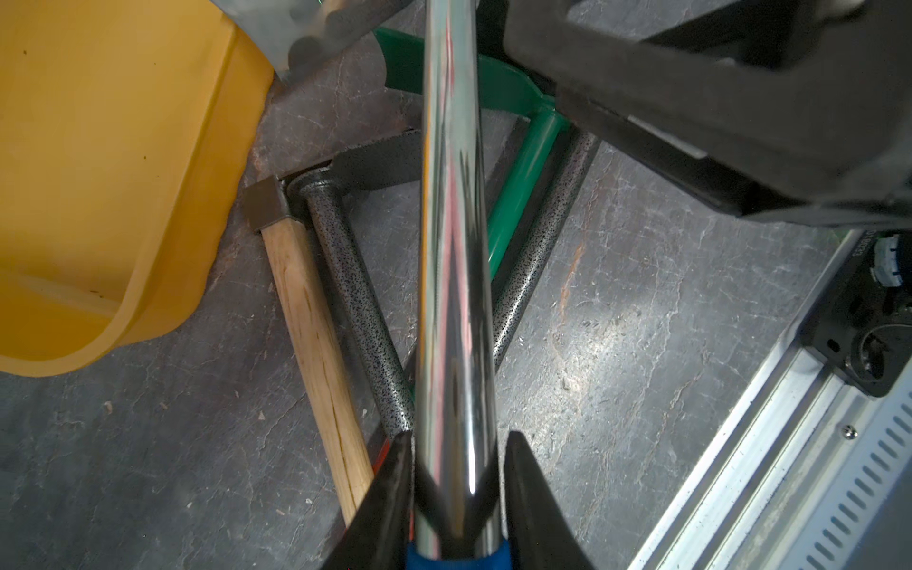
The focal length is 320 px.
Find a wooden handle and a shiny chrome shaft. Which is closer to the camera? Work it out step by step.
Wooden handle: at (302, 298), depth ~ 21.1 cm
Shiny chrome shaft: at (457, 481), depth ~ 7.4 cm
Depths: 7.4 < 21.1
Closer to the camera: shiny chrome shaft
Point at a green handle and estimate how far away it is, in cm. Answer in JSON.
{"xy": [549, 123], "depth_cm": 22.8}
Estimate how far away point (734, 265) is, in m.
0.25
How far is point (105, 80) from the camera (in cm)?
24.6
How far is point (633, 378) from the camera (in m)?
0.24
